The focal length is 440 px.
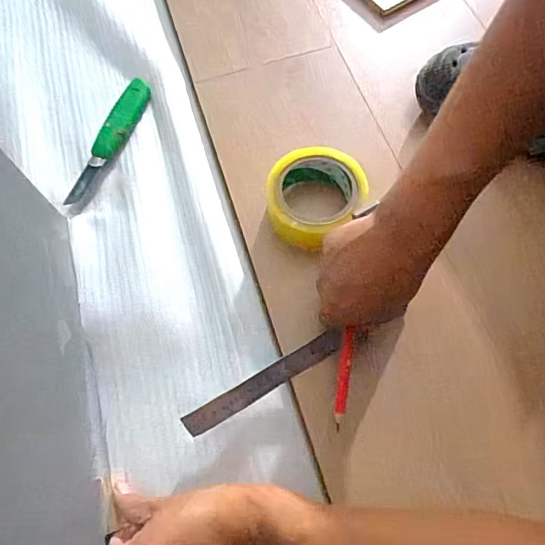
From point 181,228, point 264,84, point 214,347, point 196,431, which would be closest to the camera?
point 196,431

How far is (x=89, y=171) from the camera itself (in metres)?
0.520

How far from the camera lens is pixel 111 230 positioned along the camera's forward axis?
20.23 inches

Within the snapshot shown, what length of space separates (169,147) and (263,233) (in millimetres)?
176

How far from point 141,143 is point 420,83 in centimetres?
34.1

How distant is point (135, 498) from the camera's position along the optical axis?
371mm

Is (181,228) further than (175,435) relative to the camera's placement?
Yes

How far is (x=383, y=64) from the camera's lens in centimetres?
60.5

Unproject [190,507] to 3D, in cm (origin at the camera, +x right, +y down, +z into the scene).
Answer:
(-6.3, 17.9, 33.7)

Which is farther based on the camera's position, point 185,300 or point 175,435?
point 185,300

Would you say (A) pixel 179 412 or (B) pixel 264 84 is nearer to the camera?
(A) pixel 179 412

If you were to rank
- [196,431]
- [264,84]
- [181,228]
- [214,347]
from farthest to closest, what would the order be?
[264,84]
[181,228]
[214,347]
[196,431]

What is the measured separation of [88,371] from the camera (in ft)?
1.463

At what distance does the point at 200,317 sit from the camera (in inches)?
18.83

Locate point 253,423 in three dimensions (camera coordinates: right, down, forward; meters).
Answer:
(-0.018, 0.147, 0.430)

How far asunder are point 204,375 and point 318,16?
1.592 ft

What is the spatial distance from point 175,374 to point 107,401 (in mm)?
68

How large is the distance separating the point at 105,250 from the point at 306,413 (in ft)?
0.936

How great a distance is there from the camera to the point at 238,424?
1.408ft

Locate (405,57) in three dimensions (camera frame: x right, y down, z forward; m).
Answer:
(0.183, -0.297, 0.611)

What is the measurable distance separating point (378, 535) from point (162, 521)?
0.159 metres

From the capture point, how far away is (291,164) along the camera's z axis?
0.485 meters

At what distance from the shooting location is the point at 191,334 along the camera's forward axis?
0.472 m
